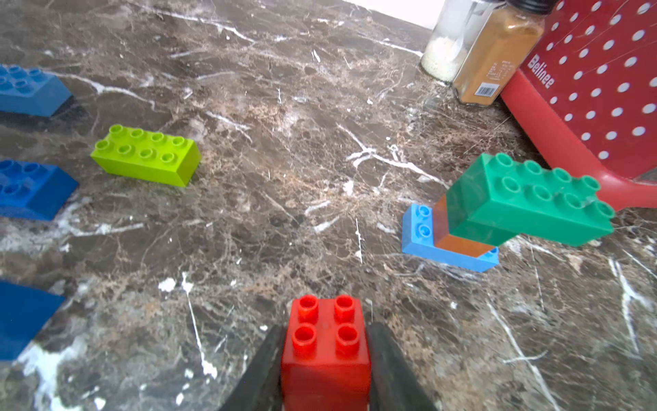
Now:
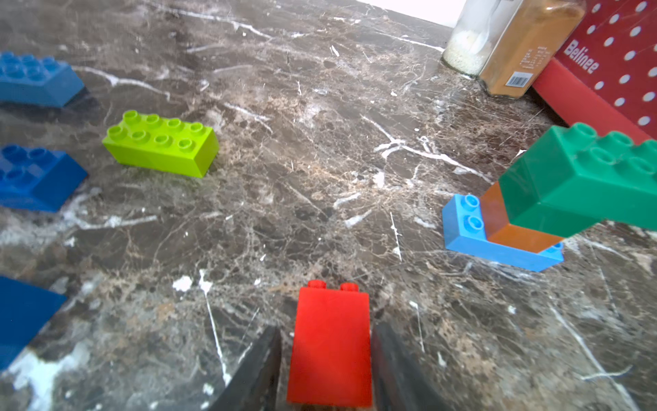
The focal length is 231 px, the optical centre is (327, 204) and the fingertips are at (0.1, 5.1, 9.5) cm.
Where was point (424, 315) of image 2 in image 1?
[377, 311]
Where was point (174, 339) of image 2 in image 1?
[160, 332]
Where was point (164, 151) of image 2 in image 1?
[149, 164]
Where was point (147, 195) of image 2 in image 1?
[135, 204]
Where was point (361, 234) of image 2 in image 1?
[328, 239]
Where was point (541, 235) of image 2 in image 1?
[476, 243]
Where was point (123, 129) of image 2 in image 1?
[110, 143]
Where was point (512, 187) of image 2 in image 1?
[452, 202]
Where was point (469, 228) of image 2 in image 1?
[419, 236]
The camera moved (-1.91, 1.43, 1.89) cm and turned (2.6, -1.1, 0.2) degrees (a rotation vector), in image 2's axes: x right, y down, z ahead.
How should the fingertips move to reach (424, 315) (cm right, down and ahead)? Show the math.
Match in image 1: (377, 311)
Lens distortion: small
Without the rotation = (377, 311) rotated by (-2.6, 1.1, -0.2) degrees = (383, 324)
Disparity in x = 383 − 424 = -41 px
Pixels from centre = 383 − 327 = 56 px
Depth = (focal length × move right − pixels from centre × move ahead) / disparity = (231 × (-1.91) − 56 × 1.89) / (-41) = (-441.21 − 105.84) / (-41) = -547.05 / (-41) = 13.3 cm
Right of the camera ≈ 5.6 cm
Down from the camera ≈ 6.0 cm
From the fingertips = (right, down, depth) − fingertips = (5.6, 6.0, 13.3) − (0.1, 5.1, 9.5) = (5.5, 0.9, 3.8) cm
Would closing now pinch that exact spot? no
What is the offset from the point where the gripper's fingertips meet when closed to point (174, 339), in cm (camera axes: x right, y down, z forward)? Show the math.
Match in image 1: (160, 332)
Lens distortion: small
Without the rotation = (160, 332) rotated by (-2.6, 1.1, -0.2) degrees = (163, 345)
Disparity in x = 163 − 174 = -11 px
Pixels from centre = 163 − 327 = -164 px
Depth = (focal length × move right − pixels from centre × move ahead) / disparity = (231 × (-1.91) − (-164) × 1.89) / (-11) = (-441.21 − (-309.96)) / (-11) = -131.25 / (-11) = 11.9 cm
Right of the camera ≈ -7.9 cm
Down from the camera ≈ 6.5 cm
From the fingertips = (right, down, depth) − fingertips = (-7.9, 6.5, 11.9) − (0.1, 5.1, 9.5) = (-8.0, 1.4, 2.4) cm
Would closing now pinch that exact spot? no
